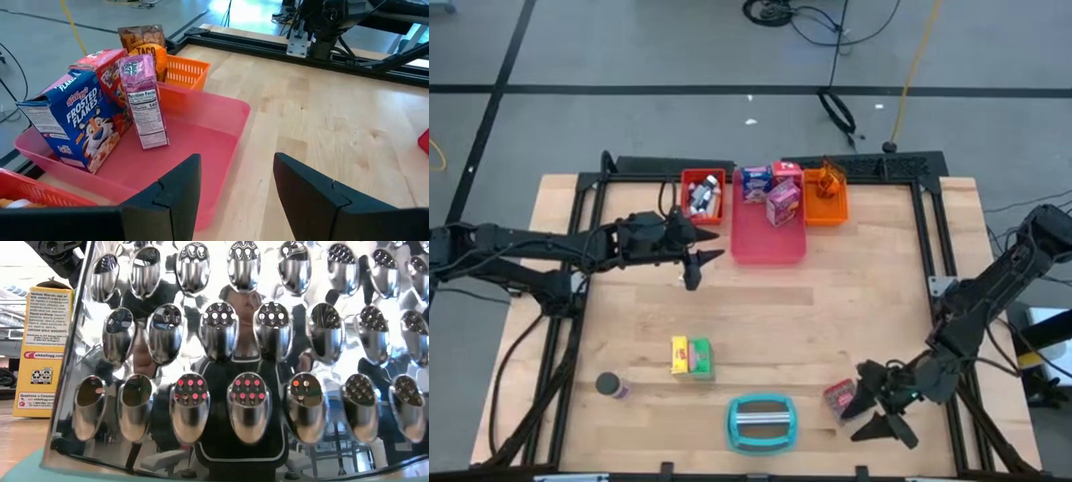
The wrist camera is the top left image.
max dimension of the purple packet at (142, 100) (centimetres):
13
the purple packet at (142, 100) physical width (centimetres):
3
